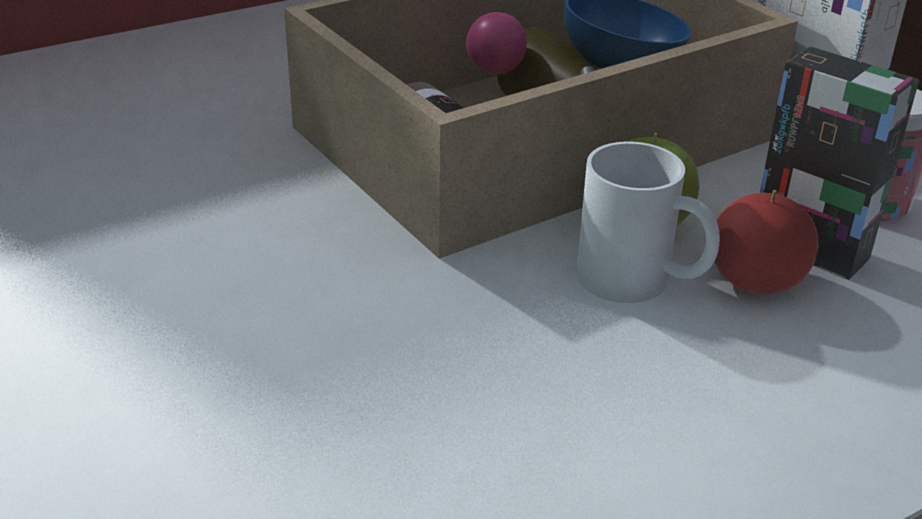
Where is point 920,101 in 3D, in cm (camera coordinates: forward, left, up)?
(91.5, -37.5, 12.8)

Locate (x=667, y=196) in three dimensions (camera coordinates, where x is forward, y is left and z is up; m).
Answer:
(0.805, -0.148, 0.045)

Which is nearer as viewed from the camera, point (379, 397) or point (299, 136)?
point (379, 397)

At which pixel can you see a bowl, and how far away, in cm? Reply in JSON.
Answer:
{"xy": [624, 23], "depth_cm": 110.5}

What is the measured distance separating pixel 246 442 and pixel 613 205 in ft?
1.003

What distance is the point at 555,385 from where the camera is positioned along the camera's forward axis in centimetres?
77.2

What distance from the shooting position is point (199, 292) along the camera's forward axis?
0.853 meters

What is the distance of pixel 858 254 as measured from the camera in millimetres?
872

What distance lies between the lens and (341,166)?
1.004 m

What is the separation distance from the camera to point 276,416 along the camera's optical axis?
0.741 metres

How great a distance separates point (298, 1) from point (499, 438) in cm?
76.9

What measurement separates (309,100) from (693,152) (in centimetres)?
35.1

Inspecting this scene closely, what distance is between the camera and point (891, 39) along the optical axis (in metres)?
1.011

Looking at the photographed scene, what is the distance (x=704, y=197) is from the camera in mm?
982

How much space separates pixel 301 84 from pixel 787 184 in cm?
43.9

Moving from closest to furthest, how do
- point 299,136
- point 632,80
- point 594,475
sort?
point 594,475 → point 632,80 → point 299,136

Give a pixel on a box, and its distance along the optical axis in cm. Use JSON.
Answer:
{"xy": [838, 149], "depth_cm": 83.9}

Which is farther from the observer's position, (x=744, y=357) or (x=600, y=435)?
(x=744, y=357)

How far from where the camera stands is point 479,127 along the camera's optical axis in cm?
85.0
